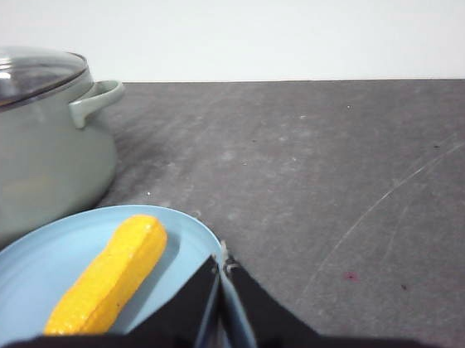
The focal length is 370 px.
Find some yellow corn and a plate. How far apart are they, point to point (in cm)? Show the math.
Yellow corn: pixel (88, 308), depth ≈ 24.1 cm
Plate: pixel (7, 300), depth ≈ 29.2 cm
Difference across the image ≈ 8.1 cm
Depth difference = 29.2 − 24.1 = 5.1 cm
Total distance = √(difference across the image² + depth difference²) = √(8.1² + 5.1²) = 9.6 cm
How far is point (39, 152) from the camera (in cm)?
32.1
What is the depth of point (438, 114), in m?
0.54
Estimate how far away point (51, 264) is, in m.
0.32
